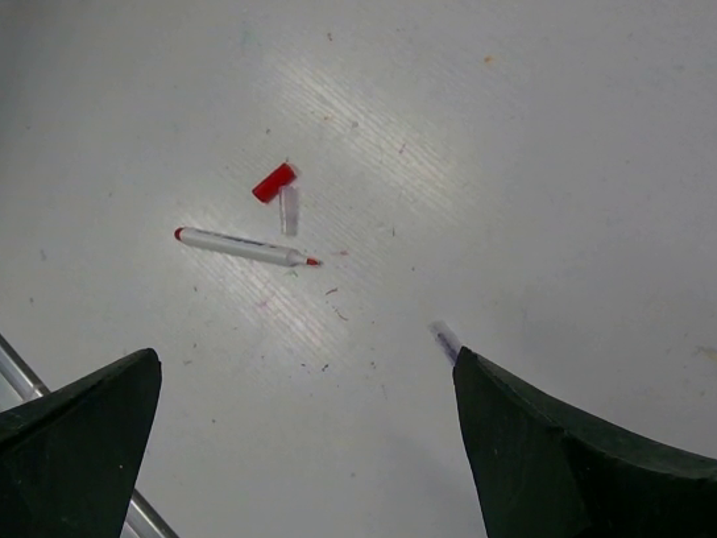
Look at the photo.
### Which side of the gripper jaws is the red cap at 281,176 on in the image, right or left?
Left

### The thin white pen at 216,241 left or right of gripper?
Left

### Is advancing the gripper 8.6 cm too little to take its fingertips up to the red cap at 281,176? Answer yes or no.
Yes

